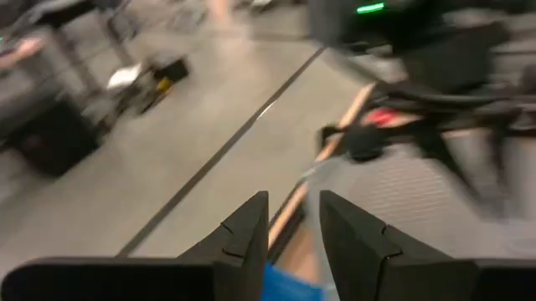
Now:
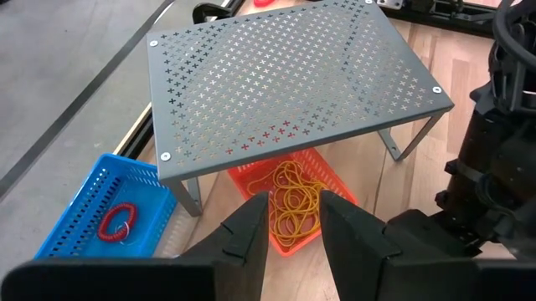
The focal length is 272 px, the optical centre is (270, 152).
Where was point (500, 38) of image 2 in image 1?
moved
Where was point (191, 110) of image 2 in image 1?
hidden
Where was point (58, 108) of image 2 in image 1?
[174, 188]
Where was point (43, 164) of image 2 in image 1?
[156, 237]
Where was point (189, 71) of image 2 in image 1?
hidden
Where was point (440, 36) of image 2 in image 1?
out of view
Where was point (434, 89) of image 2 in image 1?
out of view
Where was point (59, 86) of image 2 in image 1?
[178, 170]
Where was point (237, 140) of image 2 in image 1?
hidden
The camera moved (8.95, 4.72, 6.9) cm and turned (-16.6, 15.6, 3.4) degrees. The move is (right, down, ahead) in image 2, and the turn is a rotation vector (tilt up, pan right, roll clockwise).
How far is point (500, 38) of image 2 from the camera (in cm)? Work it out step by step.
Match in image 1: it moved, so can't triangulate
Estimated depth ≈ 19.3 cm
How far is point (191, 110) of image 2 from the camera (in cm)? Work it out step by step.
Match in image 1: hidden, so can't triangulate
Estimated depth ≈ 28.7 cm
